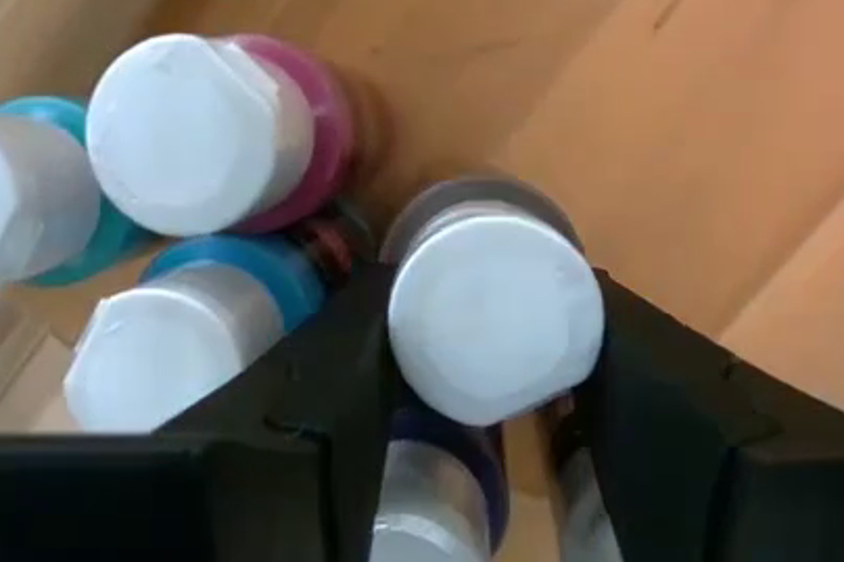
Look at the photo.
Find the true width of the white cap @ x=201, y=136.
Approximately 0.03 m.
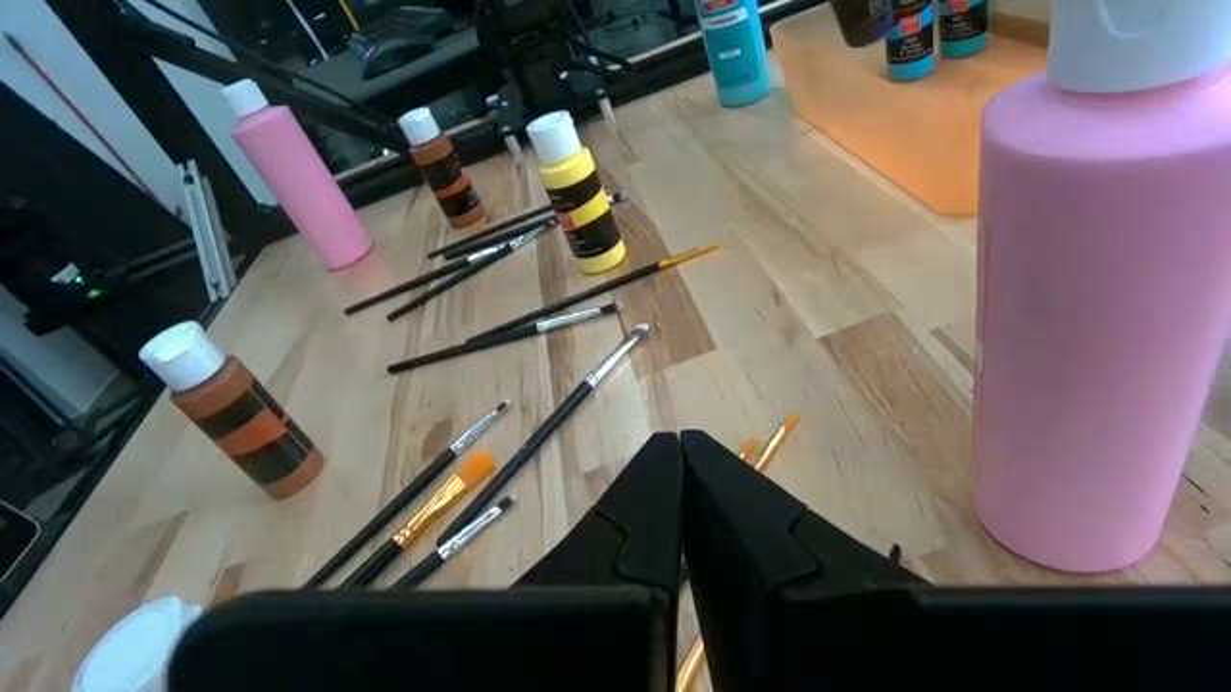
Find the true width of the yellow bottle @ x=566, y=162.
Approximately 0.03 m.
